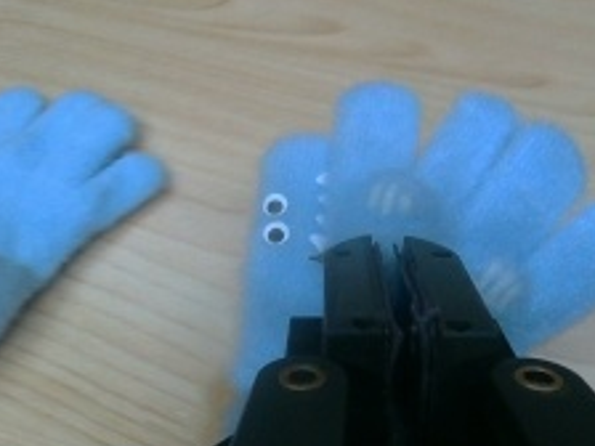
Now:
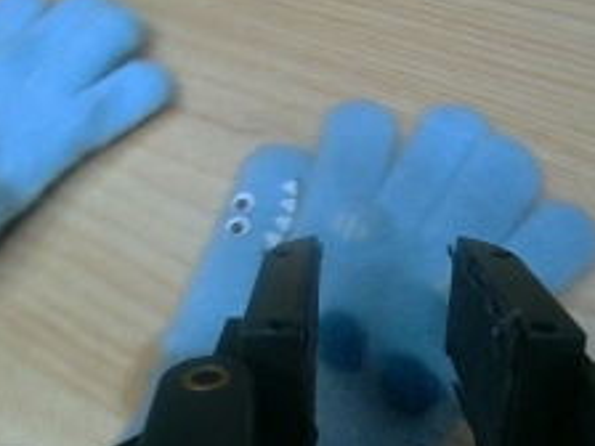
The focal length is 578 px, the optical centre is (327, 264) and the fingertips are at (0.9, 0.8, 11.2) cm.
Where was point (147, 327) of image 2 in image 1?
[161, 385]
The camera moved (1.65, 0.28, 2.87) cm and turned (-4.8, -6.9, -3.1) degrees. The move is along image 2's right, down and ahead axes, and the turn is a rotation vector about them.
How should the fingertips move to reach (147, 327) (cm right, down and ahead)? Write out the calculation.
In image 1: (161, 385)
Lens distortion: small
Without the rotation = (161, 385) rotated by (4.8, 6.9, 3.1) degrees = (231, 326)
Disparity in x = 231 - 147 = 84 px
Pixels from centre = 231 - 327 = -96 px
Depth = (focal length × move right - pixels from centre × move ahead) / disparity = (578 × 1.65 - (-96) × 2.87) / 84 = (953.7 - (-275.52)) / 84 = 1229.22 / 84 = 14.6 cm
Right of the camera = (x - centre x) × depth / focal length = (147 - 327) × 14.6 / 578 = -4.5 cm
Down from the camera = (y - centre y) × depth / focal length = (327 - 264) × 14.6 / 578 = 1.6 cm
From the fingertips = (right, down, depth) - fingertips = (-4.5, 1.6, 14.6) - (0.9, 0.8, 11.2) = (-5.4, 0.8, 3.4) cm
Between the fingers? no
